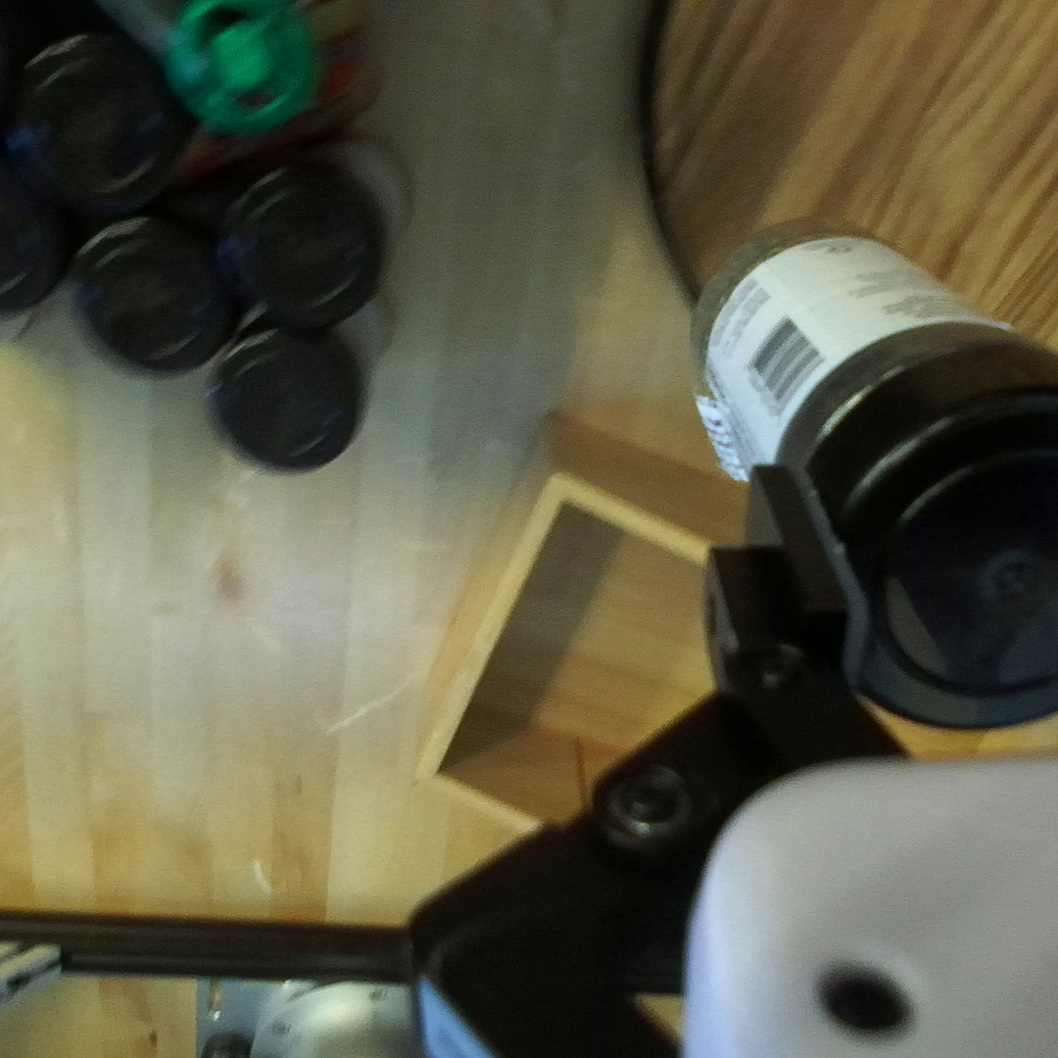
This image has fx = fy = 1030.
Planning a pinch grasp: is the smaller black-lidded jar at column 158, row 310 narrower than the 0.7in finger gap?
Nope.

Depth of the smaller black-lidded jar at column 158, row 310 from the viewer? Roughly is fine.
11in.

